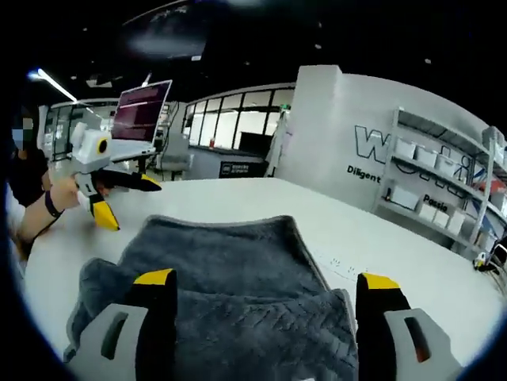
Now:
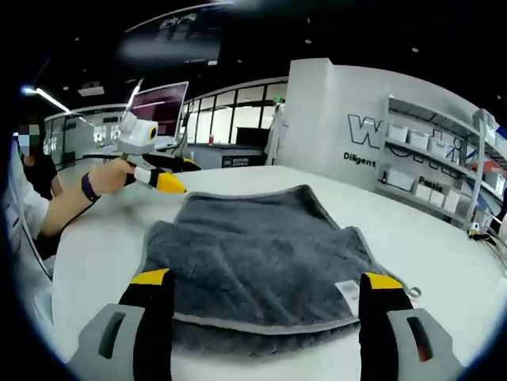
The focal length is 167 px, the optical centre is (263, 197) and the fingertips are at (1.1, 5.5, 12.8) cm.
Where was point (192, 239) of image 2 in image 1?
[119, 290]
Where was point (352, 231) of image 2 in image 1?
[337, 298]
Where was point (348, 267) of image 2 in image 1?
[315, 358]
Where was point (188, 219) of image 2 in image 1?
[137, 252]
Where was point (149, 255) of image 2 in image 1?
[82, 299]
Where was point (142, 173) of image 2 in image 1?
[82, 199]
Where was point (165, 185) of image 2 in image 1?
[100, 217]
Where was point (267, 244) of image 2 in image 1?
[208, 313]
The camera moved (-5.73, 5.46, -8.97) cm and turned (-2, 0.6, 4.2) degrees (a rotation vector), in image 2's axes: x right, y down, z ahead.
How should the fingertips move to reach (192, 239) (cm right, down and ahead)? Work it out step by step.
Match in image 1: (119, 290)
Lens distortion: too large to triangulate
Depth by eye ≈ 20.1 cm
Right of the camera ≈ -9.4 cm
Down from the camera ≈ 5.4 cm
Offset = (right, down, depth) - fingertips = (-9.4, 5.4, 20.1) - (1.1, 5.5, 12.8) = (-10.5, -0.1, 7.3) cm
Between the fingers? no
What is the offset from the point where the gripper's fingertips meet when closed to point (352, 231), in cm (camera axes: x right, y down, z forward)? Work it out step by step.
Match in image 1: (337, 298)
Lens distortion: too large to triangulate
Depth by eye ≈ 25.9 cm
Right of the camera ≈ 15.7 cm
Down from the camera ≈ 5.9 cm
Offset = (right, down, depth) - fingertips = (15.7, 5.9, 25.9) - (1.1, 5.5, 12.8) = (14.6, 0.4, 13.1) cm
Between the fingers? no
